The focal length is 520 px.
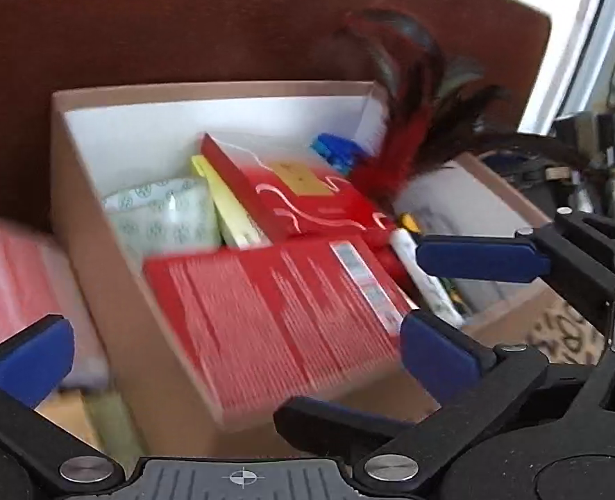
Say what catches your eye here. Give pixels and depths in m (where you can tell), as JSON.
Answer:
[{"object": "brown cardboard box", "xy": [105, 251], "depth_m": 0.246}, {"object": "large red box", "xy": [273, 328], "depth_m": 0.253}, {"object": "patterned packet", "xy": [162, 214], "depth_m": 0.323}, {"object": "pink pack", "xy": [10, 278], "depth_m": 0.252}, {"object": "white pen", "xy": [427, 278]}, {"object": "dark wooden board", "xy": [80, 14], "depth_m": 0.297}]

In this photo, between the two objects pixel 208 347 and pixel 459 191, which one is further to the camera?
pixel 459 191

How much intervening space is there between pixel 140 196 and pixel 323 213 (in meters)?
0.126

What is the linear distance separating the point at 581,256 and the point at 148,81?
0.317m

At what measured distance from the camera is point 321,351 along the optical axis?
25.2cm

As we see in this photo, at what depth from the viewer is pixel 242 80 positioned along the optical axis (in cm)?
41.7

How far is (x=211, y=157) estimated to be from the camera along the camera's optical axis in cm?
40.4

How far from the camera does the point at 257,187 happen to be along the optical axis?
1.192ft

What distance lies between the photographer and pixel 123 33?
0.326 metres

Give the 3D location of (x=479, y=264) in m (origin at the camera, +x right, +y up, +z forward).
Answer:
(0.072, -0.007, 0.210)

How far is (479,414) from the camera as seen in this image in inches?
3.17

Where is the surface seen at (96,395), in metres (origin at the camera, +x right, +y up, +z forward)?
(-0.112, -0.082, 0.259)

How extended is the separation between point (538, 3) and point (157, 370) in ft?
2.643

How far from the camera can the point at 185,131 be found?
1.306ft

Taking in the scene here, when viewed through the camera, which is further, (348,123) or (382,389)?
(348,123)

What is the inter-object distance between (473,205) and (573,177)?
8.38 inches

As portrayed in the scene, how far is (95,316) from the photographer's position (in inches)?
11.38

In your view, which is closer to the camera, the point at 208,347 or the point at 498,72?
the point at 208,347
